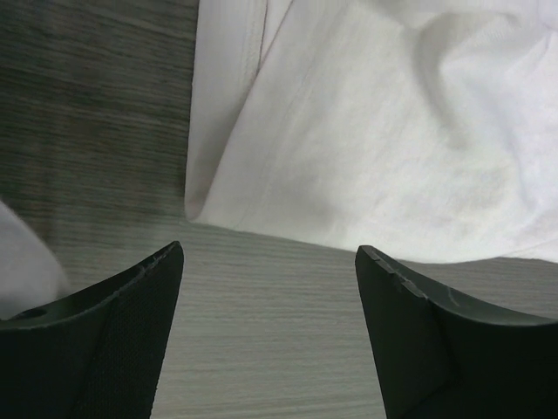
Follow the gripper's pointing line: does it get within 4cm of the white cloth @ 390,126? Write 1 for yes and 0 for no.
0
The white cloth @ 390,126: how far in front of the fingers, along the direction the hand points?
approximately 6.3cm
